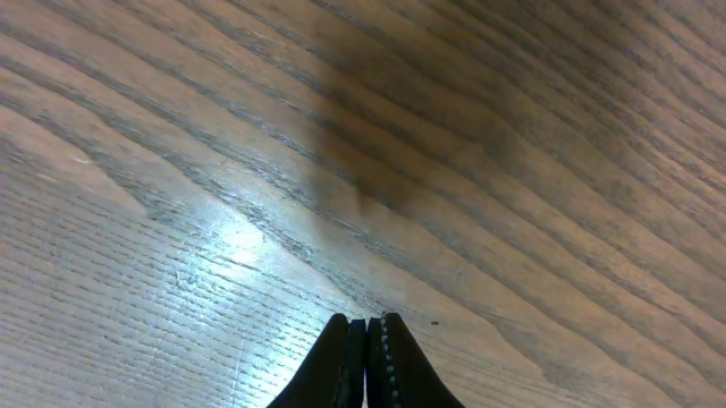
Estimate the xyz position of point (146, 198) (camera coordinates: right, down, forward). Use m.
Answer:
(-0.072, -0.002, 0.121)

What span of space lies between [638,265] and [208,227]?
156mm

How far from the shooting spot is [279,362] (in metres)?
0.140

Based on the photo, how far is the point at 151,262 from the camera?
0.418ft

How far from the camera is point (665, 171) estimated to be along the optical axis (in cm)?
12.7

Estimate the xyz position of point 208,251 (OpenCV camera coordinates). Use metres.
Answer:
(-0.054, 0.016, 0.127)

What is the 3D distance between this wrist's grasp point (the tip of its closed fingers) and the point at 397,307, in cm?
4.3

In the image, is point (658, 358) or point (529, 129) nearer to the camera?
point (529, 129)

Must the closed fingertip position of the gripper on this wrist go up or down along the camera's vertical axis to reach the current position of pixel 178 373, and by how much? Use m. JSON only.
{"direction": "down", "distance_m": 0.031}

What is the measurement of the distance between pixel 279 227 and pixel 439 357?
8.0 centimetres

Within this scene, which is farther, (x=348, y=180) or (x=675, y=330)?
(x=675, y=330)

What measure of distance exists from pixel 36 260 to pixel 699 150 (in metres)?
0.231

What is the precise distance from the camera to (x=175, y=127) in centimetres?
11.6

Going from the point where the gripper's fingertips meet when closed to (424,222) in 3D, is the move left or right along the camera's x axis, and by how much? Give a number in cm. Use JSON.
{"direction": "right", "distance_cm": 2.1}

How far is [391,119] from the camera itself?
0.118 meters

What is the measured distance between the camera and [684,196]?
0.129m

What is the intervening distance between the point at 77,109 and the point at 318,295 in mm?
97

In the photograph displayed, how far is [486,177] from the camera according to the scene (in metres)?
0.124

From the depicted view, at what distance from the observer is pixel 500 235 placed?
0.130 metres

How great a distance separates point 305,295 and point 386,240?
0.035m

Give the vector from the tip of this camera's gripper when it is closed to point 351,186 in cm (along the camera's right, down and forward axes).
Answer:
(-0.4, -4.0, 2.8)

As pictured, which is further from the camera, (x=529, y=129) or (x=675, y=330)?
(x=675, y=330)

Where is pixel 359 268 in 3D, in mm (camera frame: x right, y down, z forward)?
(-2, 23, 131)

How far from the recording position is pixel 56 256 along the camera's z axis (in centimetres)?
12.5

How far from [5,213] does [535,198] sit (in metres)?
0.178
